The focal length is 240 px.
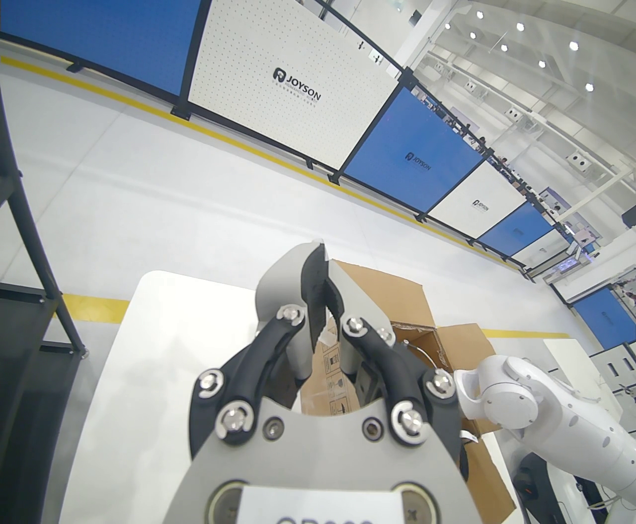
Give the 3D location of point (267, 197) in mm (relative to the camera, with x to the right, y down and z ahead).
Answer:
(-416, -502, 1810)

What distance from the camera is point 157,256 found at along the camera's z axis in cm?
111.9

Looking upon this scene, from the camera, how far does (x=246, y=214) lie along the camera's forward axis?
1.594 meters

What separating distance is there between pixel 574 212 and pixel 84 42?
6.336 m

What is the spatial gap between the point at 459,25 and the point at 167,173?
603.8 cm

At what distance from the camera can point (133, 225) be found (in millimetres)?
1151

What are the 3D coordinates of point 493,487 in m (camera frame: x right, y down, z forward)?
(0.295, 0.387, 0.366)

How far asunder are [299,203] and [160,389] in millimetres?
1756

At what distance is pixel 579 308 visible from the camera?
407.7 cm

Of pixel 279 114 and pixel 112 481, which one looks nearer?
pixel 112 481

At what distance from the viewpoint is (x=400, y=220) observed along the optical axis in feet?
9.154

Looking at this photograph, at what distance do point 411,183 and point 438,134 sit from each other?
562 millimetres

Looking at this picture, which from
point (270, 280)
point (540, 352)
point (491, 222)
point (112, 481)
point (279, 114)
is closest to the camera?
point (270, 280)

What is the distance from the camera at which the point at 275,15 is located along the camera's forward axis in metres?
1.446

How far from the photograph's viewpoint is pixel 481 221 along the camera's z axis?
3.263m

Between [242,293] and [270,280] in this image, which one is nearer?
[270,280]

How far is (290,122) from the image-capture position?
2029mm

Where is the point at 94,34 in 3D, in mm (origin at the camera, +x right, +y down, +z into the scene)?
(-1513, -1515, 1360)

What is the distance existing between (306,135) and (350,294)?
7.722 feet

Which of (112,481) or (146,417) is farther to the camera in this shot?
(146,417)

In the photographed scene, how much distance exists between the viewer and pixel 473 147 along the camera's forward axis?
240.6 centimetres

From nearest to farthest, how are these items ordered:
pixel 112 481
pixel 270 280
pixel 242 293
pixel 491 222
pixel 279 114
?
pixel 270 280
pixel 112 481
pixel 242 293
pixel 279 114
pixel 491 222

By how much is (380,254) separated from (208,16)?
6.929 feet
